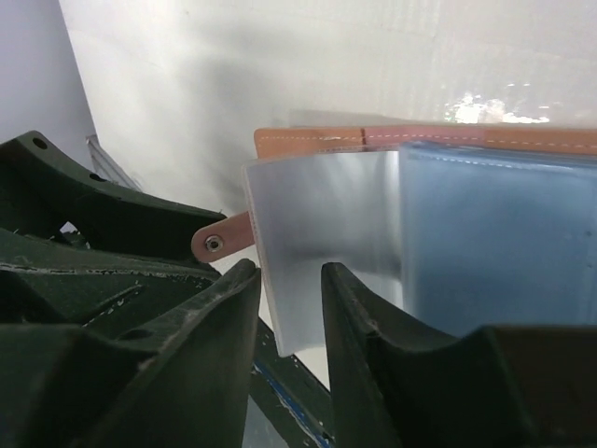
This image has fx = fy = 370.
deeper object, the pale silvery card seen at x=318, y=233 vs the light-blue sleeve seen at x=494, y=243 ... The pale silvery card
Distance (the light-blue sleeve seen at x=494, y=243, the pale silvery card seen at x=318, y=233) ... 6.5 cm
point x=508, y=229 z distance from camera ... 9.8 cm
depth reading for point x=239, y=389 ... 9.8 cm
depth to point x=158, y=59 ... 27.3 cm
